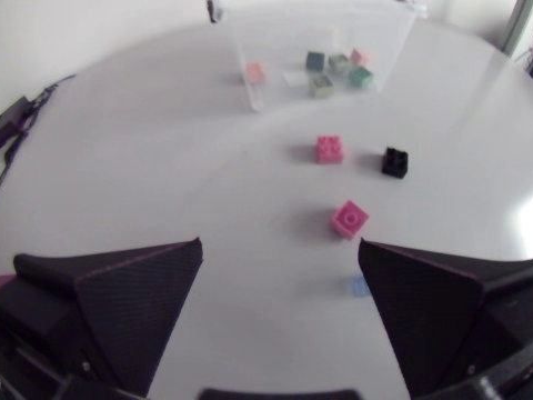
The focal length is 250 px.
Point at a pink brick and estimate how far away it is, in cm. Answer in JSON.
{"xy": [350, 218], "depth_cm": 26.7}
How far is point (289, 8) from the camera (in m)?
0.215
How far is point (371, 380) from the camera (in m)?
0.189
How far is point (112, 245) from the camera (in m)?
0.271
